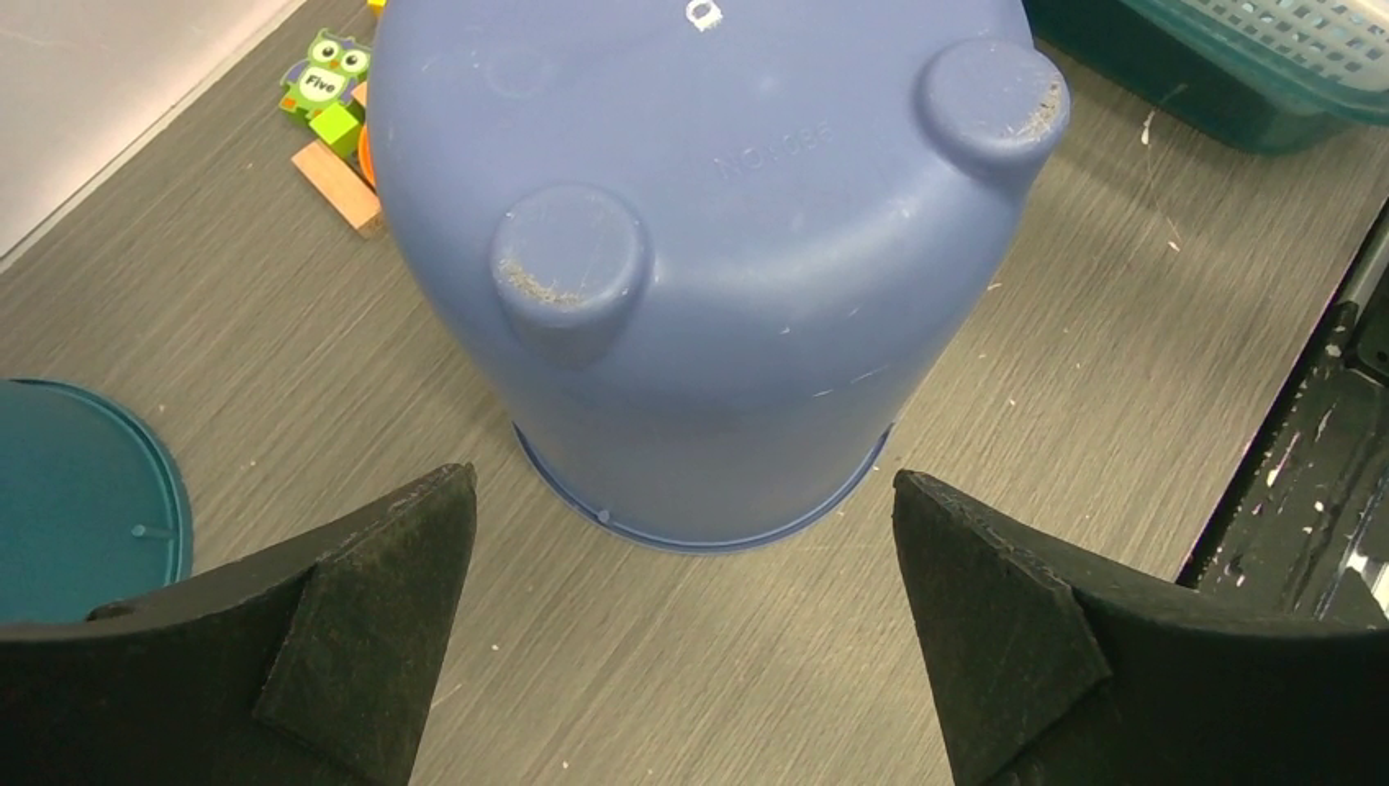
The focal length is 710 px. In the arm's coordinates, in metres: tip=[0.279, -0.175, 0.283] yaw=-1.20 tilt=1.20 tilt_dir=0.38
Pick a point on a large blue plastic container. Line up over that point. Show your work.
Large blue plastic container: pixel (706, 184)
Spot straight below the gripper: (704, 579)
Offset right in the image: about 0.006 m
Offset up in the image: about 0.070 m
Image right, in the arm's axes = (cos(yaw), sin(yaw)) = (cos(-1.20), sin(-1.20)) = (0.362, -0.932)
Image up, in the arm's axes = (-sin(yaw), cos(yaw)) = (0.932, 0.362)
Move = offset right * image right + offset up * image up = 0.006 * (0.362, -0.932) + 0.070 * (0.932, 0.362) = (0.067, 0.020) m
Goal = tip + move = (0.279, -0.175) + (0.067, 0.020) = (0.346, -0.155) m
Length of the move = sqrt(0.067^2 + 0.020^2) = 0.070 m
Lined up already (within 0.02 m)? 0.070 >= 0.02, so no
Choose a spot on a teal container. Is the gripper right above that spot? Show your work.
Teal container: pixel (94, 498)
Spot straight below the gripper: (704, 579)
Offset right in the image: about -0.314 m
Offset up in the image: about 0.035 m
Image right, in the arm's axes = (cos(yaw), sin(yaw)) = (cos(-1.20), sin(-1.20)) = (0.362, -0.932)
Image up, in the arm's axes = (-sin(yaw), cos(yaw)) = (0.932, 0.362)
Move = offset right * image right + offset up * image up = -0.314 * (0.362, -0.932) + 0.035 * (0.932, 0.362) = (-0.081, 0.305) m
Goal = tip + move = (0.279, -0.175) + (-0.081, 0.305) = (0.198, 0.130) m
Length of the move = sqrt((-0.081)^2 + 0.305^2) = 0.316 m
Lined up (within 0.02 m)? 0.316 >= 0.02, so no
